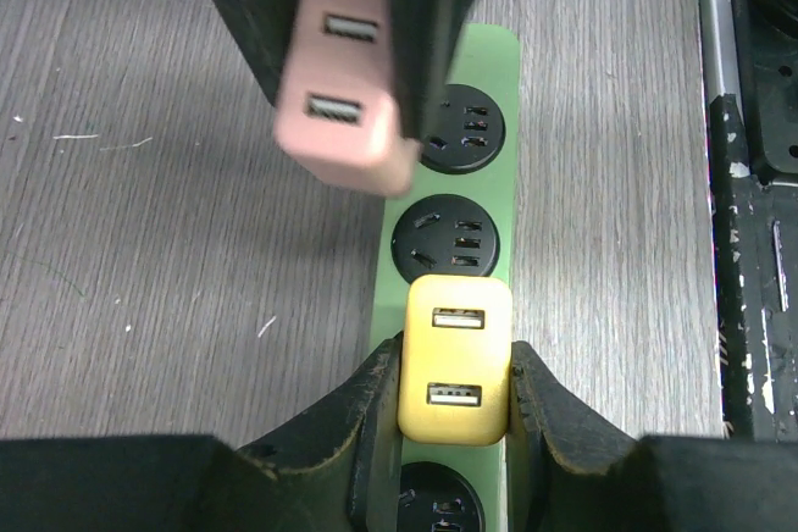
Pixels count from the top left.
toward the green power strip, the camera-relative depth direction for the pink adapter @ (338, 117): farther
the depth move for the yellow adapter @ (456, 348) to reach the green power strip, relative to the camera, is farther
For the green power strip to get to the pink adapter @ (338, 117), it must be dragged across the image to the left.
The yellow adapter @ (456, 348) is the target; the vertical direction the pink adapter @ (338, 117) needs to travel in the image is down.
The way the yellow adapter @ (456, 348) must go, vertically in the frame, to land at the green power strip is up.
